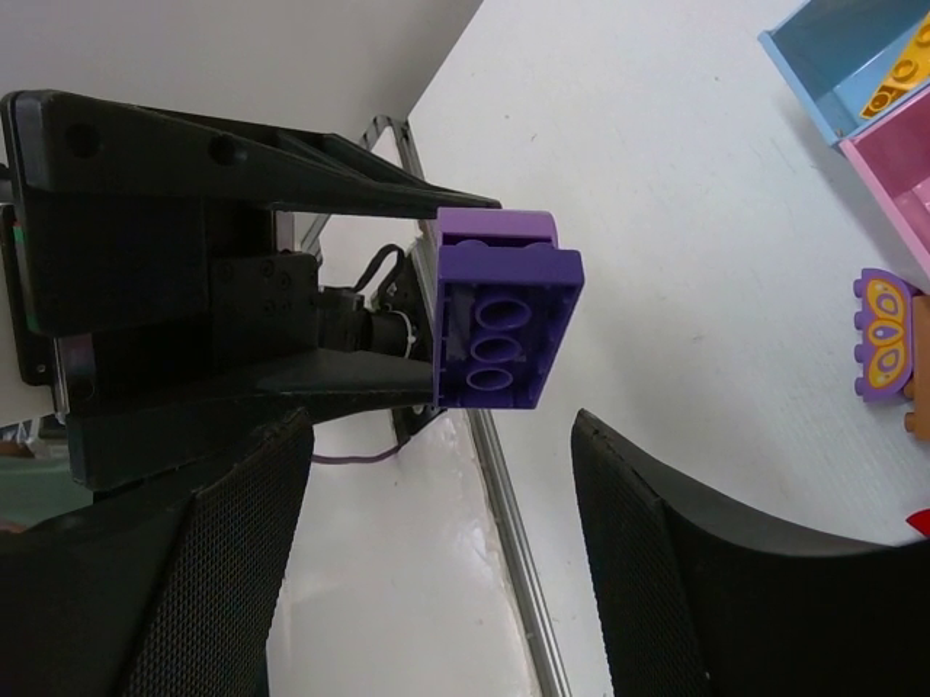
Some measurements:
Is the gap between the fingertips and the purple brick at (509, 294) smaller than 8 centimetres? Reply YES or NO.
YES.

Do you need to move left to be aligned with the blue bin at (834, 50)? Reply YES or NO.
NO.

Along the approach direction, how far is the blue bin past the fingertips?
In the pointing direction, the distance still to close between the jaws and the blue bin is 22 centimetres.

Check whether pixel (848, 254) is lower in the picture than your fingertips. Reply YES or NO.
NO.

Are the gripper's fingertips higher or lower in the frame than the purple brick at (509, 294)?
The gripper's fingertips are lower in the frame.

